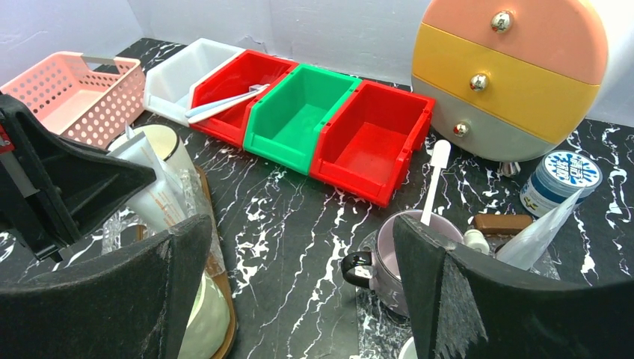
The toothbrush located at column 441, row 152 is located 22.3 centimeters from the end effector's fingertips.
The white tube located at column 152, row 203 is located 19.6 centimeters from the end effector's fingertips.
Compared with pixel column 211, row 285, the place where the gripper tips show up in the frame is higher.
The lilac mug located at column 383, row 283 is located 19.8 centimeters from the end effector's fingertips.
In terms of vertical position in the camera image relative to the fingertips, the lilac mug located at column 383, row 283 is further down.
